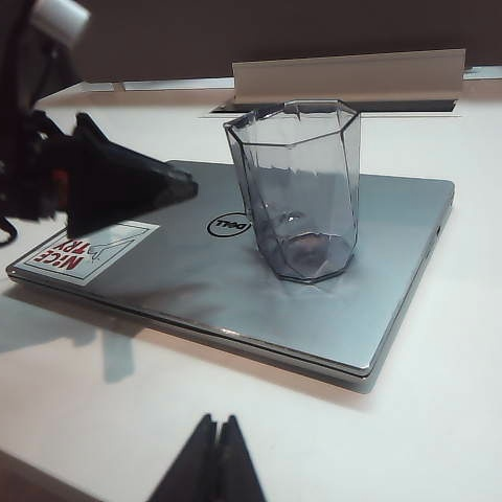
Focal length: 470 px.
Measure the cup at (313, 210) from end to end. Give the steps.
Real span ≈ 12.2 cm
Edge pixels: (287, 103), (330, 276)
Span in the image = sqrt((330 - 287)^2 + (276 - 103)^2) = 178 px
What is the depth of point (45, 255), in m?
0.412
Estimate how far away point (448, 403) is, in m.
0.250
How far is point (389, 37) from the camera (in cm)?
69.8
